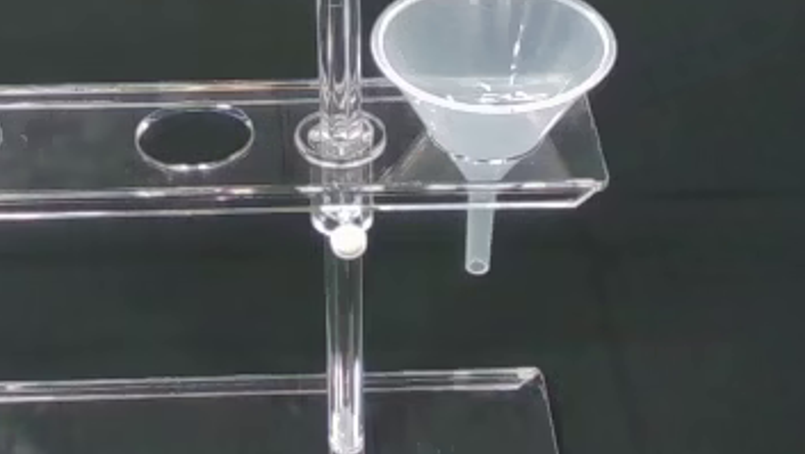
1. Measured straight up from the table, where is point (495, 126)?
Around 8.4 inches
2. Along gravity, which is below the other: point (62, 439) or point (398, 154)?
Point (62, 439)
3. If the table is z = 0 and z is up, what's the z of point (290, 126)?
Around 7.3 inches
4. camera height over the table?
Around 19.4 inches
